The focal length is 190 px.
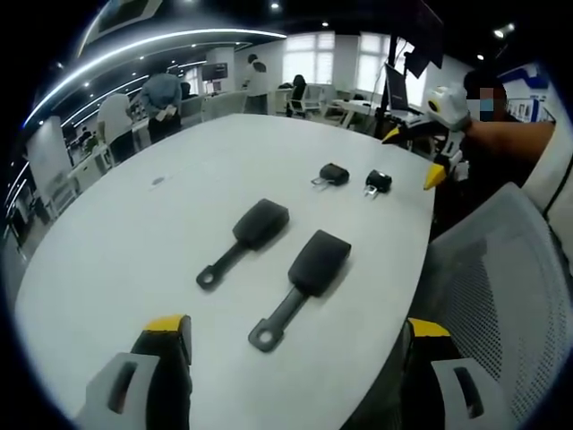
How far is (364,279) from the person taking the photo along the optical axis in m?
0.219

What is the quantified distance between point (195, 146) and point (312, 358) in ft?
2.208

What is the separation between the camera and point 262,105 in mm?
3116

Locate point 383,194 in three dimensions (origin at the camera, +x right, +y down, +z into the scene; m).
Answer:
(0.180, -0.069, 0.350)

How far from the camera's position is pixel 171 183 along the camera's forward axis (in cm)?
37.8

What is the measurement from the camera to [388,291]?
0.675ft

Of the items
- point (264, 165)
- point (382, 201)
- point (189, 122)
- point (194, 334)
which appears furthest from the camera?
point (189, 122)

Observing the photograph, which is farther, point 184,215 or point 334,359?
point 184,215

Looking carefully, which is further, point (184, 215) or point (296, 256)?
point (184, 215)

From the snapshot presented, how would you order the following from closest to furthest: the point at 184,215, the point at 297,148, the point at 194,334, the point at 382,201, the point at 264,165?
the point at 194,334 < the point at 184,215 < the point at 382,201 < the point at 264,165 < the point at 297,148

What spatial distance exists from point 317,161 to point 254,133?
32.1 cm

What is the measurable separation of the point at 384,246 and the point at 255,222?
18.7 centimetres

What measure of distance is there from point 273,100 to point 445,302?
4.120m

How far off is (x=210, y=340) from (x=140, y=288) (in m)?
0.131

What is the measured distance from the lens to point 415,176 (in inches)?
16.81

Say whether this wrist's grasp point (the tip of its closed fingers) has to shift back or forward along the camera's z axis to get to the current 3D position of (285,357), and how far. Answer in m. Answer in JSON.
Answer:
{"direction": "forward", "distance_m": 0.039}

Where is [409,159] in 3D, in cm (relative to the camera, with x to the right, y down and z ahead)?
(38.2, -23.3, 51.7)

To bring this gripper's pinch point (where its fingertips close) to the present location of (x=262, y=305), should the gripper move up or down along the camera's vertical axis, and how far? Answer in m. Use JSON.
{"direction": "down", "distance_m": 0.025}

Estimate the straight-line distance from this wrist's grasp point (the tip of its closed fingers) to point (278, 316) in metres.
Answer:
0.075

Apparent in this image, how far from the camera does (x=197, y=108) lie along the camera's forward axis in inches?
60.73

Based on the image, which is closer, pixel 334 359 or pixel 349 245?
pixel 334 359

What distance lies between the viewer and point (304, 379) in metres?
0.138

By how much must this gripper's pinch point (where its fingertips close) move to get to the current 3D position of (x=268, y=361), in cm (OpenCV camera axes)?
(-2.9, 6.9, 3.5)

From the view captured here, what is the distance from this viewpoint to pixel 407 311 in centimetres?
18.5

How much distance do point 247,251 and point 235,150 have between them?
0.372 metres

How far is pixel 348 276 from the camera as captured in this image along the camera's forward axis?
0.222 meters

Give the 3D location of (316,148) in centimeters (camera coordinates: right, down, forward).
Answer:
(6.3, -23.1, 50.6)
